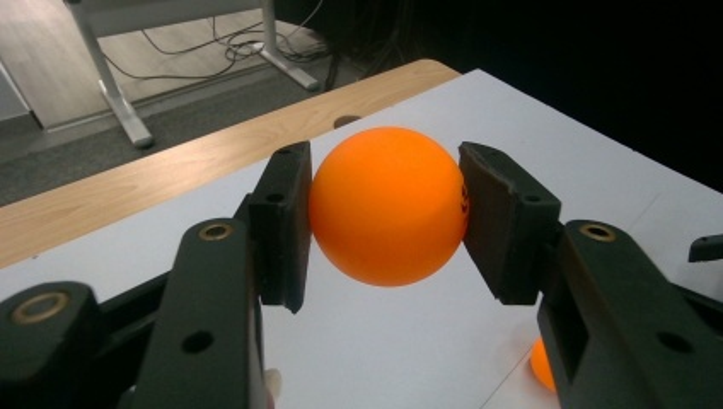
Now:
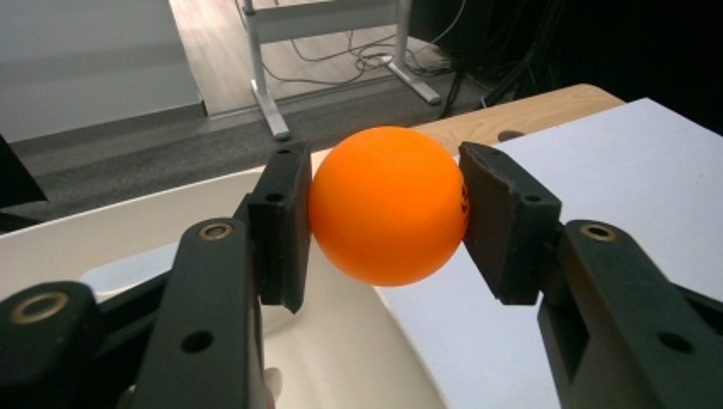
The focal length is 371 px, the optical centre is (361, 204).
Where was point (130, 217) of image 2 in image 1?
out of view
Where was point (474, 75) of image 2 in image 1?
[351, 57]
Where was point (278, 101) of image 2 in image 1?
[136, 103]
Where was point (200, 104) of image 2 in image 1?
[29, 116]
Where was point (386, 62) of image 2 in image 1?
[258, 49]
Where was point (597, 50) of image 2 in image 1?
[453, 24]
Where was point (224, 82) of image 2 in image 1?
[63, 86]
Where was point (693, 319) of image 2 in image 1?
on the gripper
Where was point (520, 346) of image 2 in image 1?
[332, 377]
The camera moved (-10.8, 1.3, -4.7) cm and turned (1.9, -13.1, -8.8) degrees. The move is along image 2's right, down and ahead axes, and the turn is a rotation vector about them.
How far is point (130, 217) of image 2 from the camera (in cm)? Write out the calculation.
In image 1: out of view, so can't triangulate
Depth ≈ 19.4 cm
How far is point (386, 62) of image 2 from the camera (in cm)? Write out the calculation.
In image 1: (258, 49)
Lens distortion: small
Corrected for the turn = (258, 49) rotated by (-1.9, 13.1, 8.8) degrees = (368, 60)
Parallax in x = 368 - 386 = -18 px
Pixels from centre = 368 - 361 = 7 px
Depth = (focal length × move right - pixels from centre × move ahead) / parallax = (371 × (-10.8) - 7 × (-4.7)) / (-18) = (-4006.8 - (-32.9)) / (-18) = -3973.9 / (-18) = 220.8 cm
